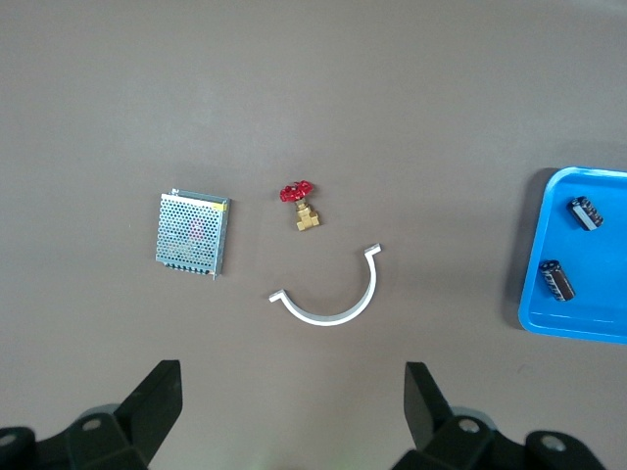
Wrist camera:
Operator: what's the real distance point (89, 448) to point (191, 46)
In mm, please.
Robot: 614
Operator: How much is the distance from point (345, 453) to point (597, 93)? In mm, please.
Robot: 723
Operator: Is it point (89, 448) or point (229, 163) that's farther from the camera?
Robot: point (229, 163)
Operator: Any idea how far point (229, 163) is from point (471, 136)? In mm, please.
Robot: 380
Operator: what is distance of point (345, 453) to the camera
In mm, please.
Robot: 692
Operator: Give me the depth of point (191, 46). In mm, please.
Robot: 580
